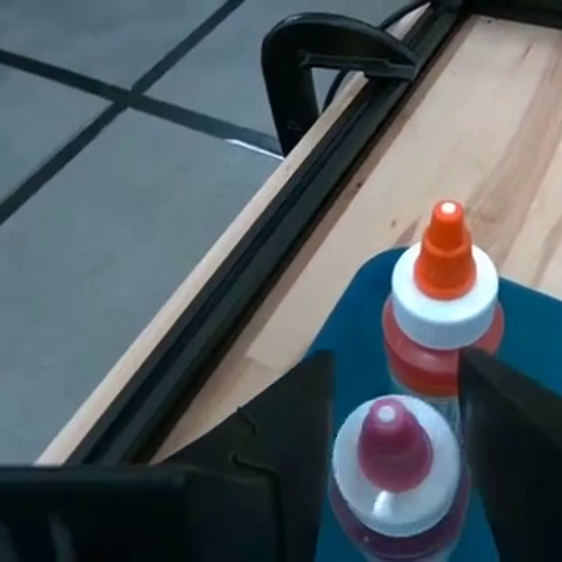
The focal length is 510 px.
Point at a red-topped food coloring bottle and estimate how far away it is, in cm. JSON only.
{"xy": [441, 317], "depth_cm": 12.2}
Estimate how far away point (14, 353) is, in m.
1.191
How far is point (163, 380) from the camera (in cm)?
21.7
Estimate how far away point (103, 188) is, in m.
1.472
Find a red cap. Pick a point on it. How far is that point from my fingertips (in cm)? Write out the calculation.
Where the fingertips would meet: at (400, 374), depth ≈ 11.0 cm
Red cap: at (392, 447), depth ≈ 10.4 cm
Ahead = object depth - fingertip depth = 10.4 - 11.0 = -0.6 cm
Right of the fingertips ≈ -0.2 cm
Down from the fingertips ≈ 1.4 cm
Distance = √(ahead² + right² + down²) = √((-0.6)² + (-0.2)² + 1.4²) = 1.5 cm
